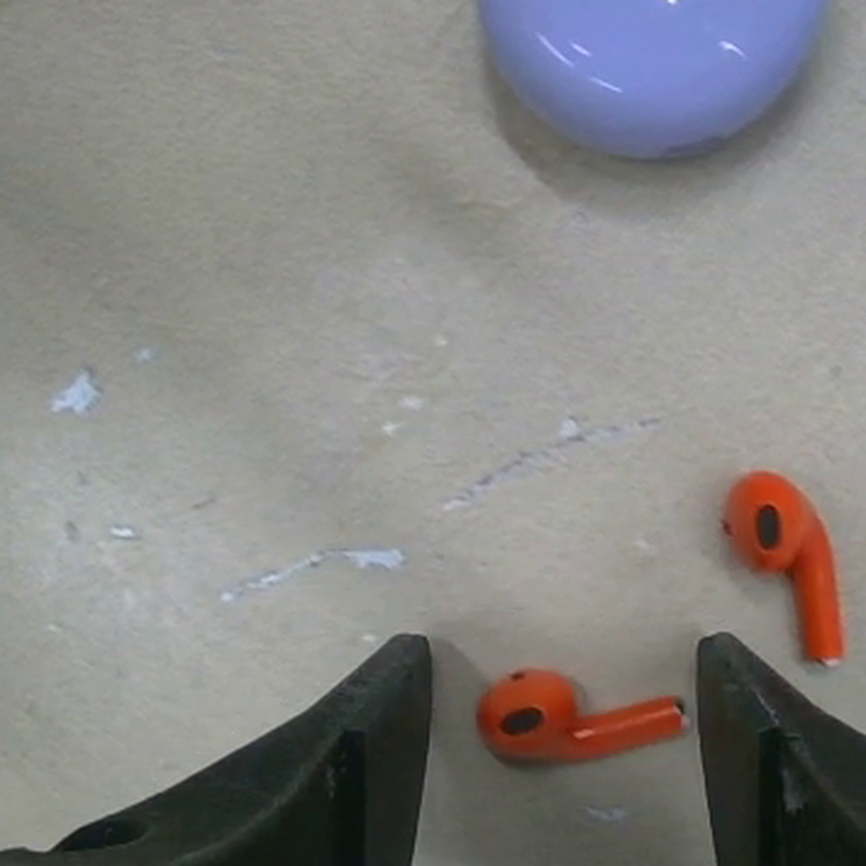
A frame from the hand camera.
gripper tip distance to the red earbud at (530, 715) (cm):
1
